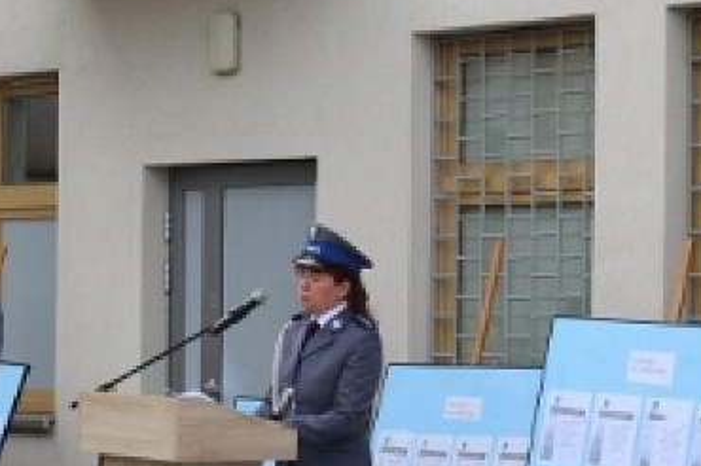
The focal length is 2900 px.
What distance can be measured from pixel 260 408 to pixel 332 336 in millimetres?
2125

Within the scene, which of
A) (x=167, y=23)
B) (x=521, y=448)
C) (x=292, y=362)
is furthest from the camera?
(x=167, y=23)

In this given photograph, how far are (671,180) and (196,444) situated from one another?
123 inches

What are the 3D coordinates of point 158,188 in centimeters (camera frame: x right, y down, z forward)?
(-100, -23, 1509)

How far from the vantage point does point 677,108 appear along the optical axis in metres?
12.1

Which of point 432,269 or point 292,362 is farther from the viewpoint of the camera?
point 432,269

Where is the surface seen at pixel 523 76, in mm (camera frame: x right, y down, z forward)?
(774, -698, 12966)

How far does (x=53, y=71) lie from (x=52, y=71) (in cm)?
2

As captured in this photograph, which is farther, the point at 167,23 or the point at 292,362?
the point at 167,23

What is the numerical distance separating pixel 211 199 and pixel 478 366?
9.24 ft

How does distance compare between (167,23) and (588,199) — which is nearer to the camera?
(588,199)

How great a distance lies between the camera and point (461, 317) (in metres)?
13.2

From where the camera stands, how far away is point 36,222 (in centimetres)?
1625

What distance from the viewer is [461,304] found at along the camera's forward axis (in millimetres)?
13238

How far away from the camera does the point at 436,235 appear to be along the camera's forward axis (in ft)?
43.7

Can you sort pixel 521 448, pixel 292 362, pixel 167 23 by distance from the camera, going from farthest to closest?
pixel 167 23
pixel 521 448
pixel 292 362

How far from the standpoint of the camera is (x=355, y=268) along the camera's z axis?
1017cm

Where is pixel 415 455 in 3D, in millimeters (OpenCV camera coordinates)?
(280, 953, 12374)

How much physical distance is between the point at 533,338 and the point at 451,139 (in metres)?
1.04

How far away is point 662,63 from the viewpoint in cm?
1200

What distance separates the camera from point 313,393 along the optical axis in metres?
10.1

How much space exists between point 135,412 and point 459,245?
364 centimetres

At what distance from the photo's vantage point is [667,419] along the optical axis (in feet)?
36.9
